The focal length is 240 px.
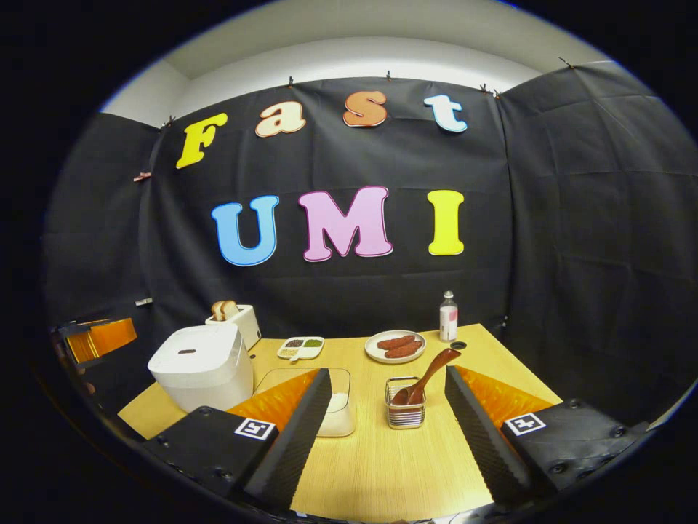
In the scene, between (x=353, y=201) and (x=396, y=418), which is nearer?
(x=396, y=418)

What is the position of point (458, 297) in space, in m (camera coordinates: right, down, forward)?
(0.476, 0.176, 0.933)

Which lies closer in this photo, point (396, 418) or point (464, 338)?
point (396, 418)

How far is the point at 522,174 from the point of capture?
0.803 meters

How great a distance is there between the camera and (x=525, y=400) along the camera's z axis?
0.067 meters

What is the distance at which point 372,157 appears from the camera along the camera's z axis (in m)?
0.871

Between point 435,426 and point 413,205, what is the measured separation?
852mm

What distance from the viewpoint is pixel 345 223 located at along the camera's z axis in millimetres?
907

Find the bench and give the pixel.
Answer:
[384, 466]

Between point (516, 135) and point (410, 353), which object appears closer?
point (410, 353)

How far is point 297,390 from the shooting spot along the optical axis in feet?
0.357

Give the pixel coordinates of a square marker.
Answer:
(528, 423)

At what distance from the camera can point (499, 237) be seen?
90.2 cm

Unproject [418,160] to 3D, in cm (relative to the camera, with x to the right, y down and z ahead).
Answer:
(27.6, -48.9, 86.9)

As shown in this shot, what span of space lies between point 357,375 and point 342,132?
1020mm

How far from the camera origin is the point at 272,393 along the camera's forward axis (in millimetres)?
103

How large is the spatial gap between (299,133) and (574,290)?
4.399 ft

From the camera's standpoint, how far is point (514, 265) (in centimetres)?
90.4

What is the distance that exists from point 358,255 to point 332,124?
2.159 ft
